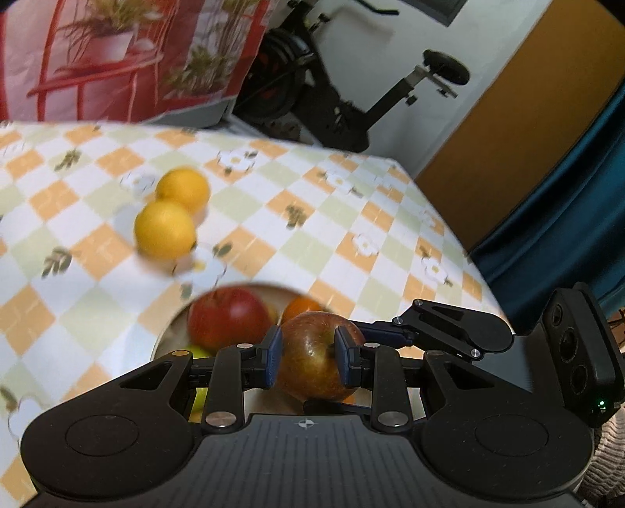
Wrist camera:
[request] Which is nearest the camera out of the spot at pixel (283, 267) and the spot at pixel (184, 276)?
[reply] the spot at pixel (184, 276)
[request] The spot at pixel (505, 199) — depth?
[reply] 76.9cm
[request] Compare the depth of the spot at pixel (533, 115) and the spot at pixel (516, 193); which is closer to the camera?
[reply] the spot at pixel (533, 115)
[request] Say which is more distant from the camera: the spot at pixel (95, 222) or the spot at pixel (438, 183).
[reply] the spot at pixel (438, 183)
